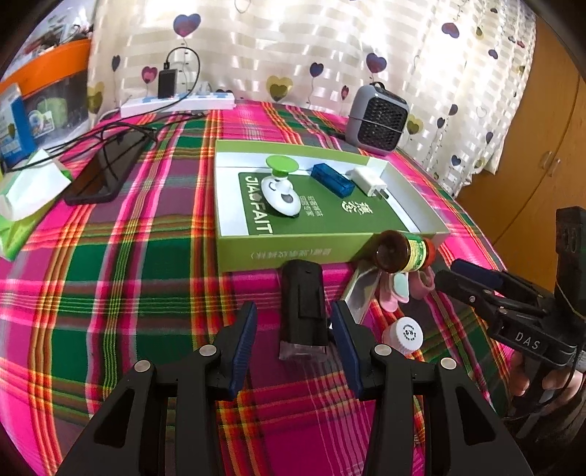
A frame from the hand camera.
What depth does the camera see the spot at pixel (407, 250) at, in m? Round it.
The depth is 0.14 m.
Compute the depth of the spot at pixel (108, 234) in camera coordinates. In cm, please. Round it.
About 14 cm from the camera.
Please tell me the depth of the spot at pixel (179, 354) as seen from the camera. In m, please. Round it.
The camera is 0.11 m from the spot at pixel (179, 354).
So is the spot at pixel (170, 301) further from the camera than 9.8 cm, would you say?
Yes.
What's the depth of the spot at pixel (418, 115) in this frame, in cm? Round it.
The spot at pixel (418, 115) sits about 59 cm away.
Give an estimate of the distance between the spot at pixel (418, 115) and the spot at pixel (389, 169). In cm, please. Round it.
Best guess: 55 cm.
